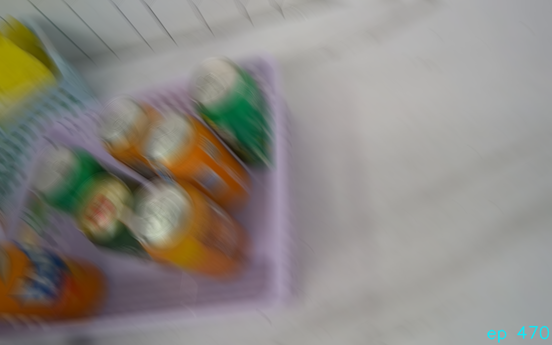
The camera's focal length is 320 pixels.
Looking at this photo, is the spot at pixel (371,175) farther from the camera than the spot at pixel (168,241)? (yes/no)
Yes
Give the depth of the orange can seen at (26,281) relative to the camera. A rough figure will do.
33 cm or so.
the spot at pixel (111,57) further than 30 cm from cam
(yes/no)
Yes
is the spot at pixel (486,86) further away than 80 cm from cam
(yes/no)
No
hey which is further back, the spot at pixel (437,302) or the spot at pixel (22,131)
The spot at pixel (22,131) is the more distant one.
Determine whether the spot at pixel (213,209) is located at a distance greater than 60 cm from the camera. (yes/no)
No
